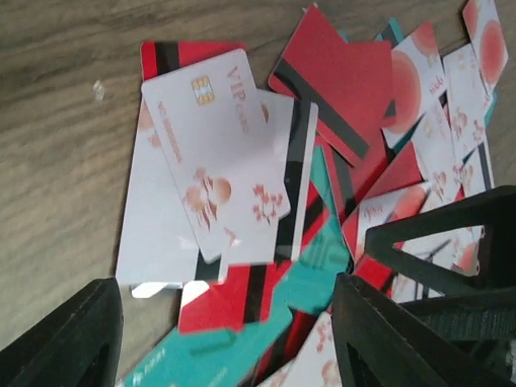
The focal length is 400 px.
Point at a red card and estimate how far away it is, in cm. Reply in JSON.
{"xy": [320, 70], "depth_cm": 21.8}
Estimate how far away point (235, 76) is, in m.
0.183
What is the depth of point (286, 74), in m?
0.205
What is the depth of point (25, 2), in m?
0.135
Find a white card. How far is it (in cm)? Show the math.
Position in the image: (467, 95)
Endpoints: (463, 47), (474, 148)
Size in pixels = sqrt((474 - 463)^2 + (148 - 47)^2) = 102 px
True size ≈ 8.5 cm
Distance = focal length * true size / size in pixels = 400 * 8.5 / 102 = 33.3 cm
